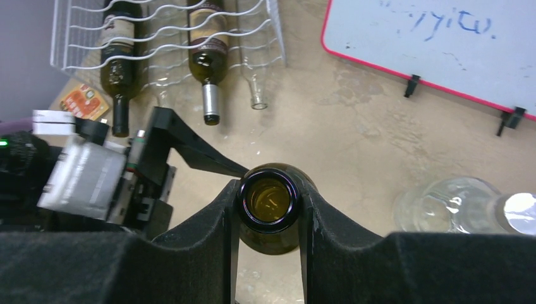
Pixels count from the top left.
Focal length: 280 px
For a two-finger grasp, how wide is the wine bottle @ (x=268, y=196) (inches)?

1.1 in.

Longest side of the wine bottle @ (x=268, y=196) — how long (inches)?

1.7 in.

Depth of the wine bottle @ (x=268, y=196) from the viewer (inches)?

4.7 in.

